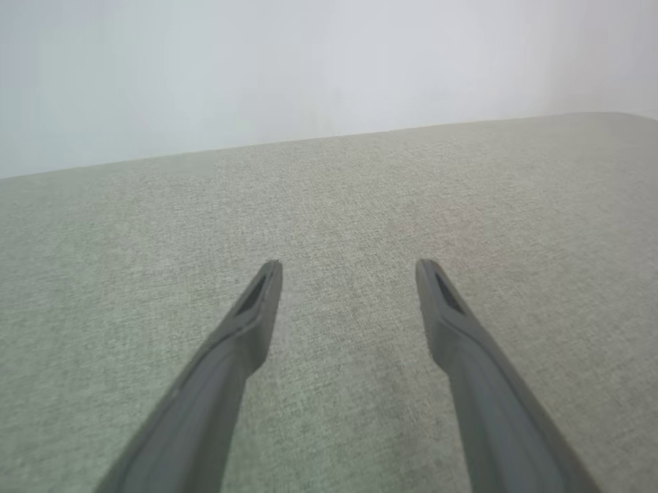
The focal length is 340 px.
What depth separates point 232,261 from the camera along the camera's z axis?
0.18 meters

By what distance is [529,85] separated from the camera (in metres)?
0.60

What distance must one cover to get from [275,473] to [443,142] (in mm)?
313

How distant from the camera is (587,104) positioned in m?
0.66

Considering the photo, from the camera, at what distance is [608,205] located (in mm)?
225

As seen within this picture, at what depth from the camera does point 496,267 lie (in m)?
0.18

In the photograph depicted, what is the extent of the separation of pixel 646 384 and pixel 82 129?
1.938ft

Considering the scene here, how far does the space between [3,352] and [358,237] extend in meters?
0.17

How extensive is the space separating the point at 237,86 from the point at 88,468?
1.540 ft

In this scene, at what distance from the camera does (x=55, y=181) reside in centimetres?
27.5

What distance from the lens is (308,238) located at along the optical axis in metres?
0.20

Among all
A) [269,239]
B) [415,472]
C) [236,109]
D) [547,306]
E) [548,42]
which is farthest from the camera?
[548,42]

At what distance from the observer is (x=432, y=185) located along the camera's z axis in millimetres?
247

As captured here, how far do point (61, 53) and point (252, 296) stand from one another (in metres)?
0.48

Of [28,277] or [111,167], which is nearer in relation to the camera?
[28,277]

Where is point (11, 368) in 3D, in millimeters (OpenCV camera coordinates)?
(-130, 50, 133)

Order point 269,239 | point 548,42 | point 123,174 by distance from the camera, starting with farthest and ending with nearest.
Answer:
point 548,42 > point 123,174 > point 269,239

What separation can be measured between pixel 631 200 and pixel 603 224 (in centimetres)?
5.4

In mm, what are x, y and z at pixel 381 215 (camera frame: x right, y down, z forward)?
(35, -20, 215)

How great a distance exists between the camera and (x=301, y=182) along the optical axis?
254 millimetres

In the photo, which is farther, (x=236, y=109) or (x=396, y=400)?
(x=236, y=109)

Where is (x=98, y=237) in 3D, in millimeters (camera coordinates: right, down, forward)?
(-136, -5, 200)

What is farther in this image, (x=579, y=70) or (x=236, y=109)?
(x=579, y=70)
